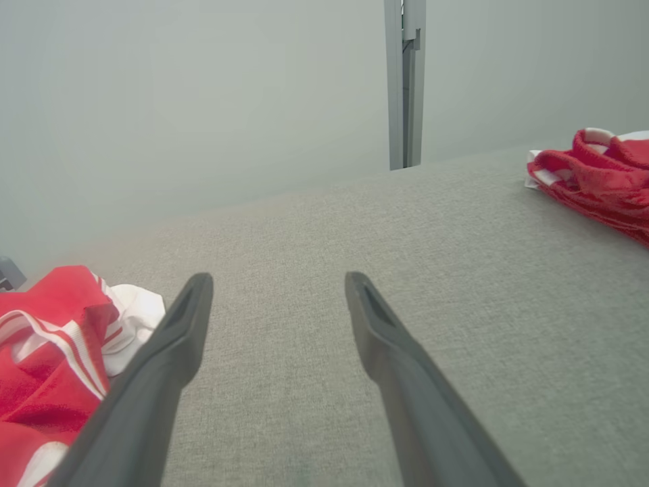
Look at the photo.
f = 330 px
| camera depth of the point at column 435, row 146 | 74 cm |
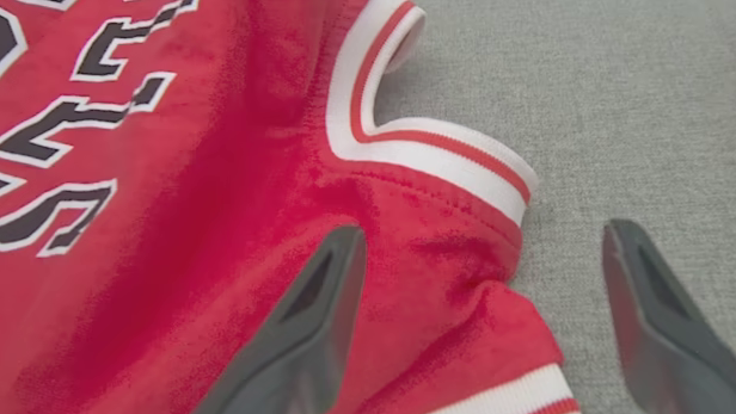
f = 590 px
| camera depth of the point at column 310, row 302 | 9 cm |
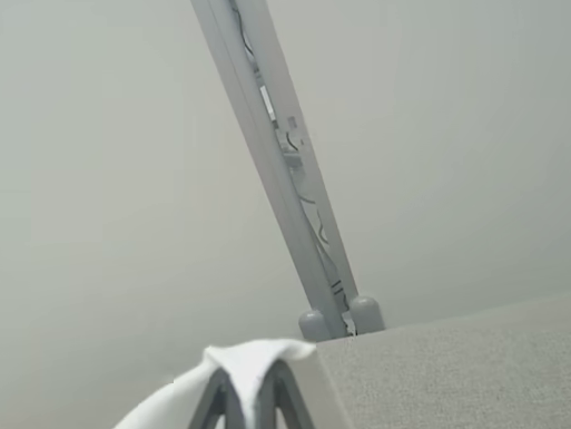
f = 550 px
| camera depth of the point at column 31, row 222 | 76 cm |
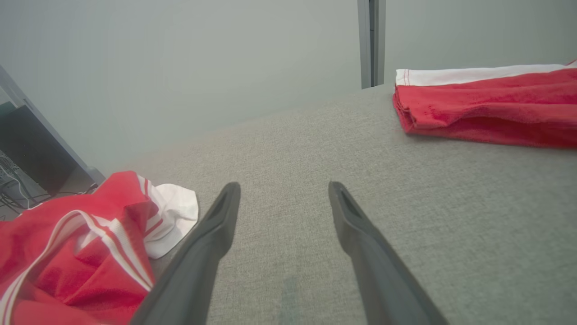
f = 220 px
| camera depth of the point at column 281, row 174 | 22 cm |
